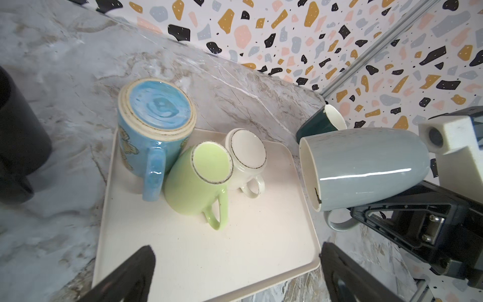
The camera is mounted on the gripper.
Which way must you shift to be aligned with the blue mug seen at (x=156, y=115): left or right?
left
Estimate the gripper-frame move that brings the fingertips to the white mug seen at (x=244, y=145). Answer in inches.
right by 0.4 in, down by 0.8 in, forward by 7.6 in
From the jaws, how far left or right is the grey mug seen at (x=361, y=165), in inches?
right by 4.4 in
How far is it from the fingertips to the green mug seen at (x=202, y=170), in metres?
0.115 m
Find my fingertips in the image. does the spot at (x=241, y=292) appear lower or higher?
lower
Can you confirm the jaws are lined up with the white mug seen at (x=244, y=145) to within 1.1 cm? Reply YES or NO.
NO
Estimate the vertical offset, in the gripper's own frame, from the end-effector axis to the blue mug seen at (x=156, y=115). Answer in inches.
up by 1.7 in
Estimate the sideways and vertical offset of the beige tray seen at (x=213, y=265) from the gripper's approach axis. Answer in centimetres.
left by 3.7 cm, down by 16.2 cm
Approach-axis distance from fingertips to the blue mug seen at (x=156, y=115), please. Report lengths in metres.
0.119 m
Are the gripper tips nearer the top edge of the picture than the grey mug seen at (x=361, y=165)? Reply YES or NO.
NO
